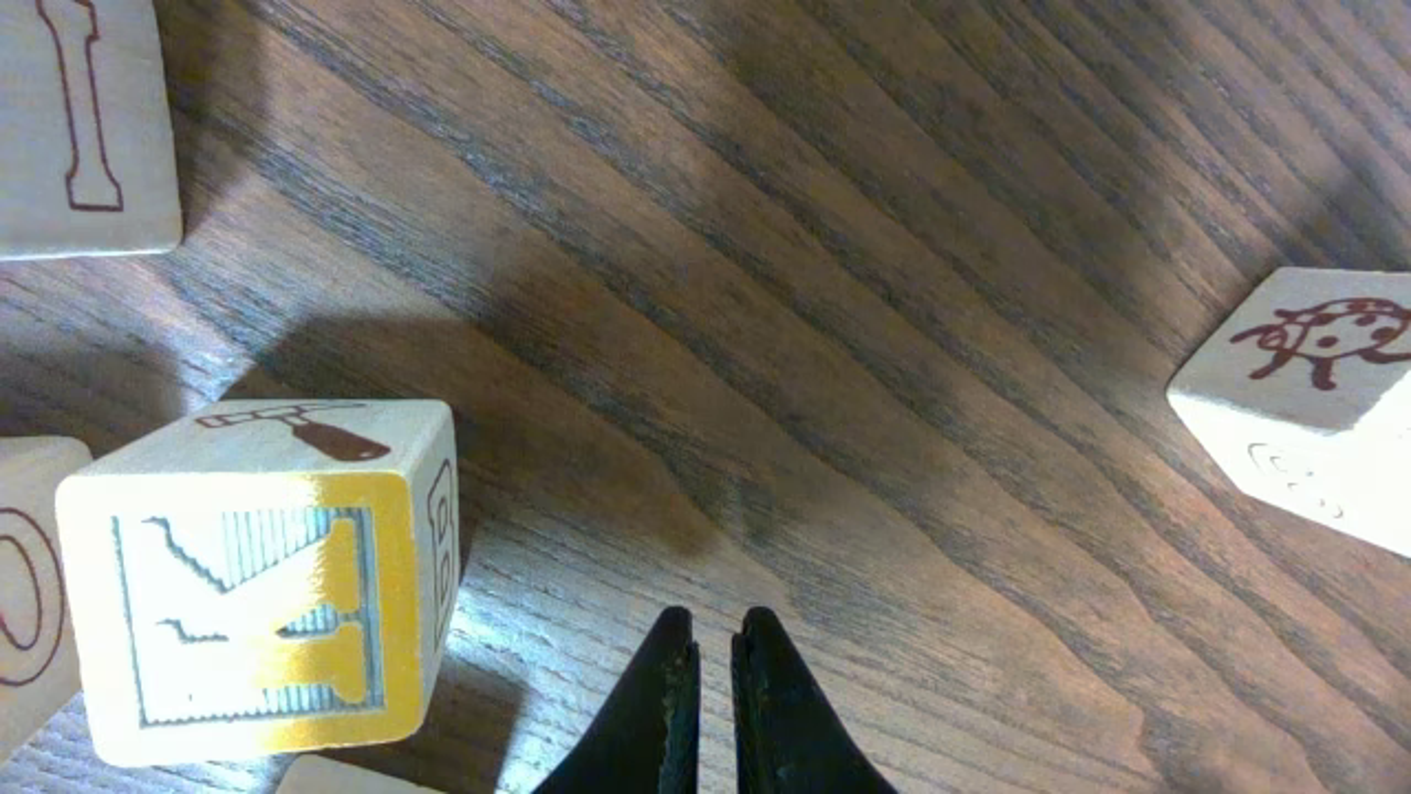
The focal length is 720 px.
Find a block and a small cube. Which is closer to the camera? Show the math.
Block: at (256, 528), depth: about 6.6 cm
Small cube: at (1290, 393), depth: about 10.2 cm
Depths: 6.6 < 10.2
Answer: block
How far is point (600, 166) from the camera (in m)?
0.094
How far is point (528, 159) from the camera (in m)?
0.092
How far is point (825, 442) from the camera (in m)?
0.109
